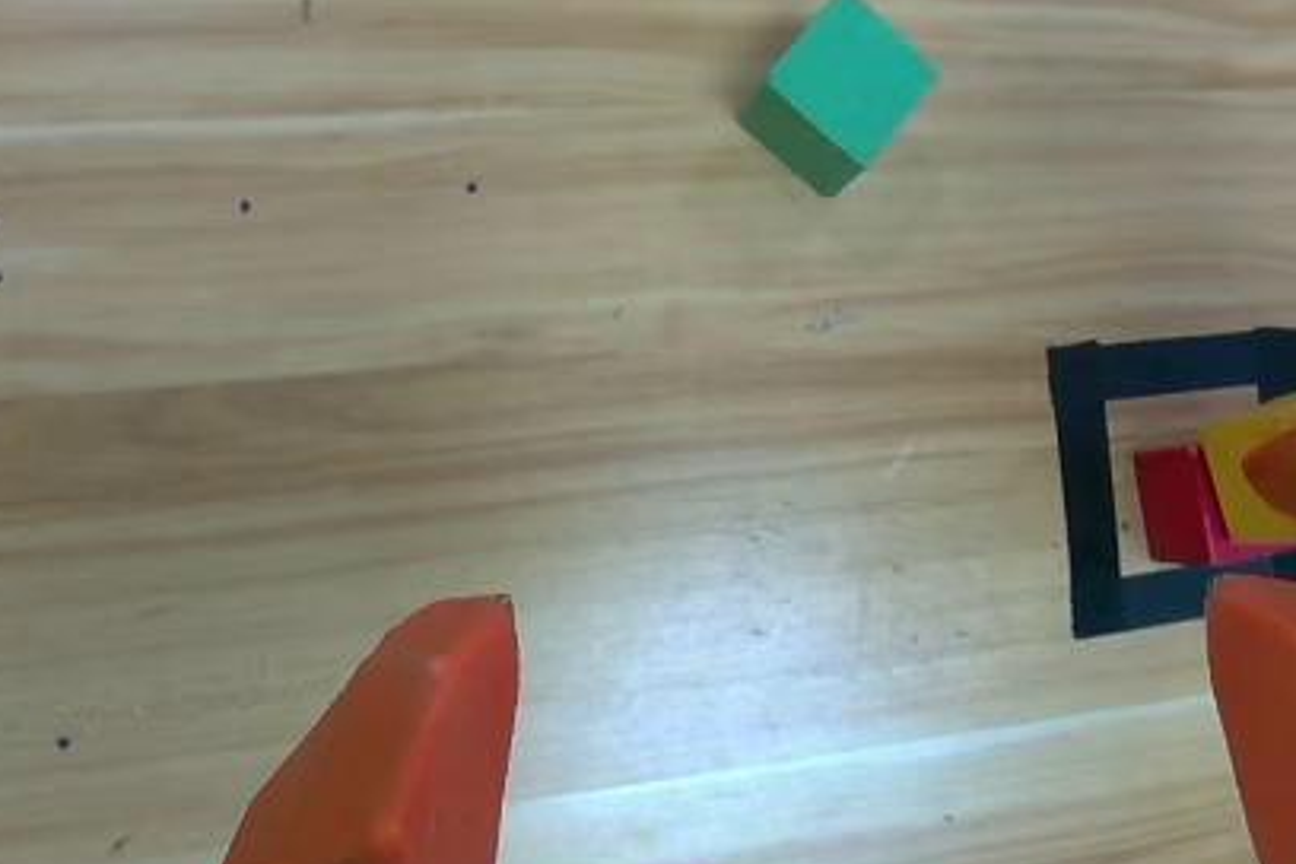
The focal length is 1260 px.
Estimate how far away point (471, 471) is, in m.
0.390
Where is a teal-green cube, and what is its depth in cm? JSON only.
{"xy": [846, 87], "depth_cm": 37.4}
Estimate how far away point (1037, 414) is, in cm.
43.5
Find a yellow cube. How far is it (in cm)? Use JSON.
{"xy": [1234, 478], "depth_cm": 39.6}
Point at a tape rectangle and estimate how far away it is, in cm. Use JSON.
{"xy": [1091, 487], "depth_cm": 44.1}
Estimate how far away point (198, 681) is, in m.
0.373
